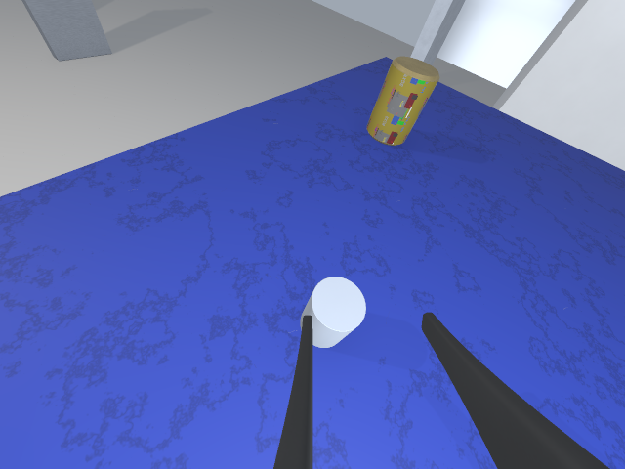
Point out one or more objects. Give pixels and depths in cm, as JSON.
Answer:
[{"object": "can", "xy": [401, 100], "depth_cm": 35.9}, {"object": "cylinder", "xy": [334, 311], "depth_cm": 17.1}]

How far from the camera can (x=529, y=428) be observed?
0.220ft

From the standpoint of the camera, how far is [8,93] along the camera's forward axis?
1349 millimetres

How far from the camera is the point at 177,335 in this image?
0.622 feet

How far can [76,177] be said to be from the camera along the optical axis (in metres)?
0.257

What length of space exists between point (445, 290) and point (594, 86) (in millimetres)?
786

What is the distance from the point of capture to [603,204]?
0.445 metres

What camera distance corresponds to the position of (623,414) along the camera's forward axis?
0.222m

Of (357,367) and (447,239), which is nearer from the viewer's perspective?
(357,367)

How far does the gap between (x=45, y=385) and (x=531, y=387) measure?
382 millimetres

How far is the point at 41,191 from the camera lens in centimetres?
23.9

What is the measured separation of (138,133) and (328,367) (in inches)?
66.09

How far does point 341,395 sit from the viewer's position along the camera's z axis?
0.615ft

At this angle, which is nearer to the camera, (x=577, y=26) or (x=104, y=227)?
(x=104, y=227)

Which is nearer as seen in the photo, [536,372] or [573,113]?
[536,372]

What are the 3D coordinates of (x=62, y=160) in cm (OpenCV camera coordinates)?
(-119.0, -35.2, 115.2)

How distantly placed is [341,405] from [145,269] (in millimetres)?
200

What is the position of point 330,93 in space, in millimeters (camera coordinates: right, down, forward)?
(37, -290, 496)
